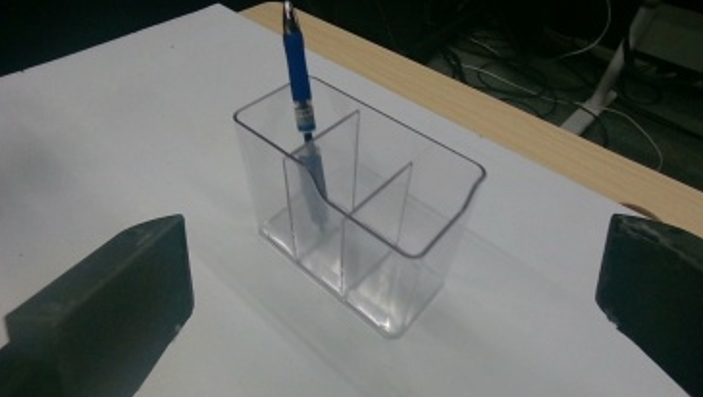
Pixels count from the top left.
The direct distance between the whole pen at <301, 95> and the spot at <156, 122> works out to 0.212 metres.
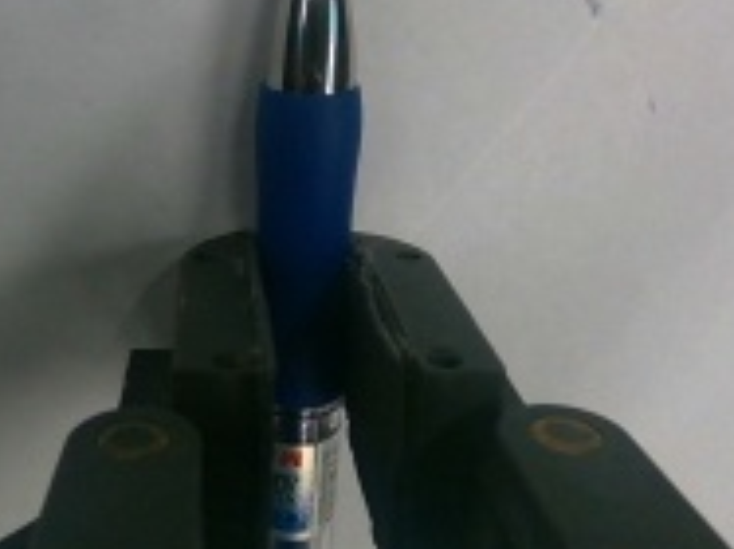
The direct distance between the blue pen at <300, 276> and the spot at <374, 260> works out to 0.008 metres.
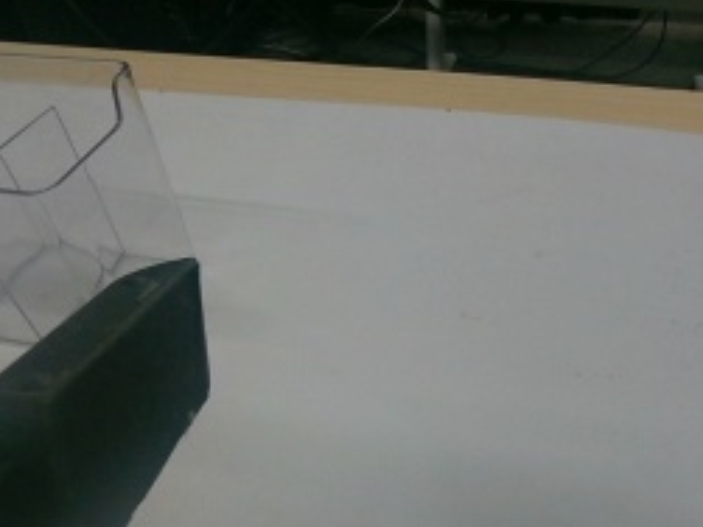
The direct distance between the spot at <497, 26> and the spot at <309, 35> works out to 0.612 metres.
